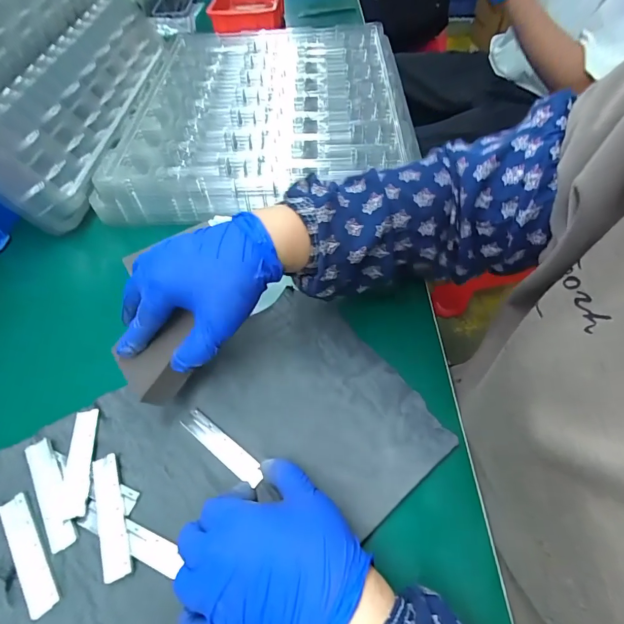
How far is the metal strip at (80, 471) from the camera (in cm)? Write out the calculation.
Endpoints: (85, 411), (71, 519)
Actual size ~ 8.4 cm
Size in pixels = sqrt((85 - 71)**2 + (519 - 411)**2) = 109 px
Focal length ~ 380 px
Distance = focal length * actual size / size in pixels = 380 * 8.4 / 109 = 29.3 cm
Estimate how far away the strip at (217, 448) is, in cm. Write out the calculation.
Endpoints: (187, 414), (260, 482)
Actual size ~ 7.8 cm
Size in pixels = sqrt((260 - 187)**2 + (482 - 414)**2) = 100 px
Distance = focal length * actual size / size in pixels = 380 * 7.8 / 100 = 29.6 cm
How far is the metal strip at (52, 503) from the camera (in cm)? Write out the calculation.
Endpoints: (37, 442), (65, 549)
Actual size ~ 8.1 cm
Size in pixels = sqrt((65 - 37)**2 + (549 - 442)**2) = 111 px
Distance = focal length * actual size / size in pixels = 380 * 8.1 / 111 = 27.7 cm
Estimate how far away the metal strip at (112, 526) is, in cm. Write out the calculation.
Endpoints: (104, 458), (119, 579)
Actual size ~ 8.6 cm
Size in pixels = sqrt((119 - 104)**2 + (579 - 458)**2) = 122 px
Distance = focal length * actual size / size in pixels = 380 * 8.6 / 122 = 26.8 cm
